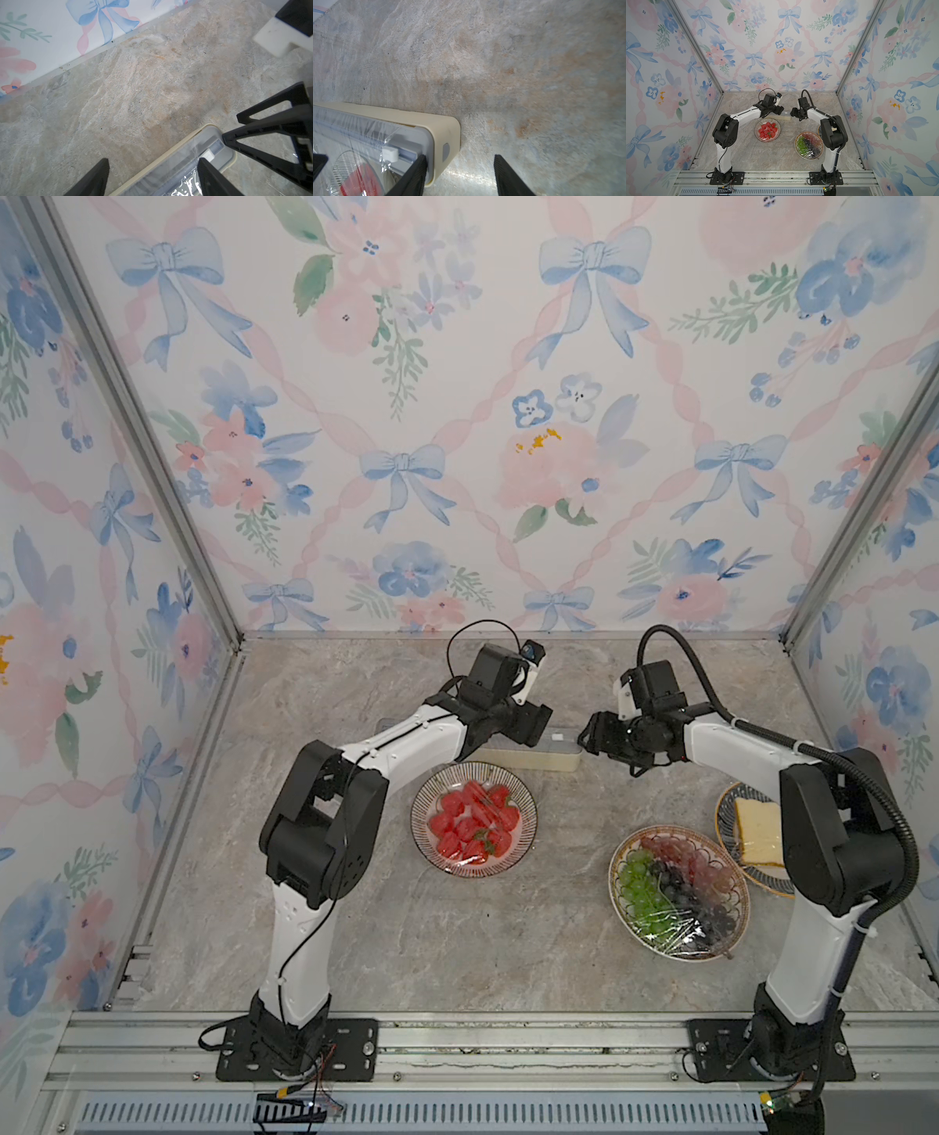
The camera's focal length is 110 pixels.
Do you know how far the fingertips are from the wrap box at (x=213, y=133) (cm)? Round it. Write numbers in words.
ten centimetres

